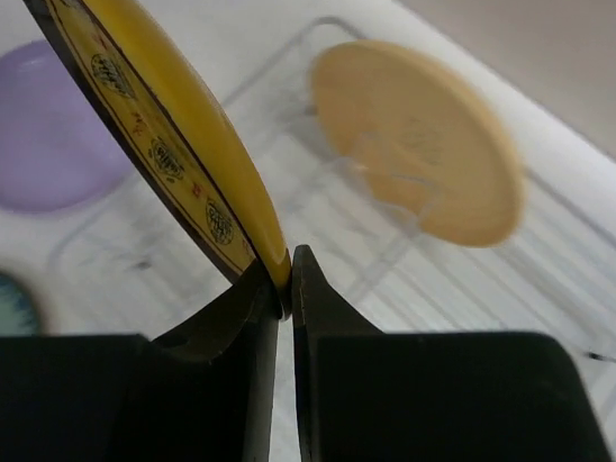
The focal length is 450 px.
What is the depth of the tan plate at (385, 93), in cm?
32.3
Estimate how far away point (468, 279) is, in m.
0.422
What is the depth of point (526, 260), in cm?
42.7
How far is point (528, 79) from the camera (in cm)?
47.1
